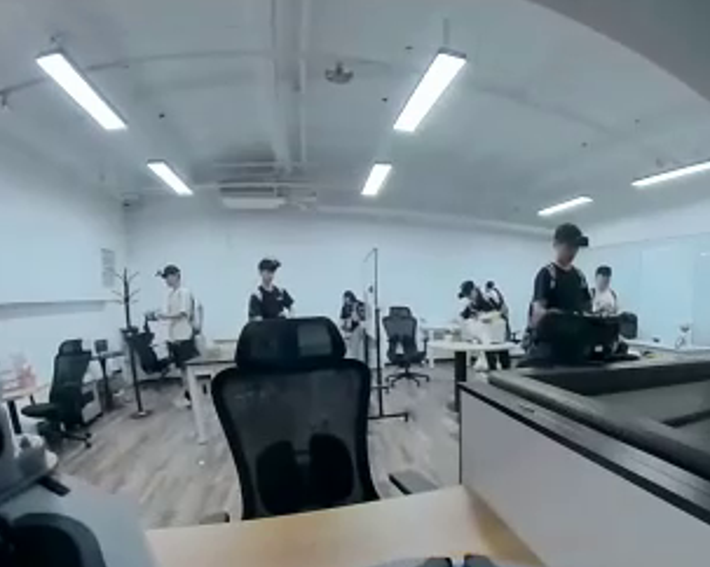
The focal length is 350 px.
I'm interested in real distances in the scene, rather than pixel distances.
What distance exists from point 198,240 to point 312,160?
2205 mm

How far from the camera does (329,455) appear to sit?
44.08 inches

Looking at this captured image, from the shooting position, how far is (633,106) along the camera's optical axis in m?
3.370

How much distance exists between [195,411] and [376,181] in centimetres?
346.1

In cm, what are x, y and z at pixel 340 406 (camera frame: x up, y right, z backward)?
(-41.1, -6.0, -118.4)

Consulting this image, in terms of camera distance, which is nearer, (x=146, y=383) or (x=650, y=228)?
(x=650, y=228)

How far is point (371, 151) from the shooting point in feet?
18.633

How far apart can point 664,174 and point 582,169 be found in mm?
2075

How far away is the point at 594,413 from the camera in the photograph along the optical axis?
43.5 cm

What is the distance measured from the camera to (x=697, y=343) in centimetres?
326.7

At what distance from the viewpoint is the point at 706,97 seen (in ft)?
3.461

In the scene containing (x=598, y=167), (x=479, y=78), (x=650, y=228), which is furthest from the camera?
(x=598, y=167)

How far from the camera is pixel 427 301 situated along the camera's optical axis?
5985 millimetres

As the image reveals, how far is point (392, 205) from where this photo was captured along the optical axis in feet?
21.995

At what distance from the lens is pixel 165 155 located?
17.543ft

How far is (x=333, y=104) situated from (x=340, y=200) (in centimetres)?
202.7

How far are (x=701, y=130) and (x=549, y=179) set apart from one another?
110.12 inches

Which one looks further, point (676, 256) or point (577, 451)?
point (676, 256)

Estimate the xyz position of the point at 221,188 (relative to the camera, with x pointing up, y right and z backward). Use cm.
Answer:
(153.2, -212.1, -593.6)

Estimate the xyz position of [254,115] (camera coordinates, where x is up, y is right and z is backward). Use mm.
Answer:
(2075, -1283, -4564)

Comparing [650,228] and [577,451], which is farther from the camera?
[650,228]

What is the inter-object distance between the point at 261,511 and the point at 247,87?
4.169 meters

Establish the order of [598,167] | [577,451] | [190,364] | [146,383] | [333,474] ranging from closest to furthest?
[577,451]
[333,474]
[190,364]
[598,167]
[146,383]
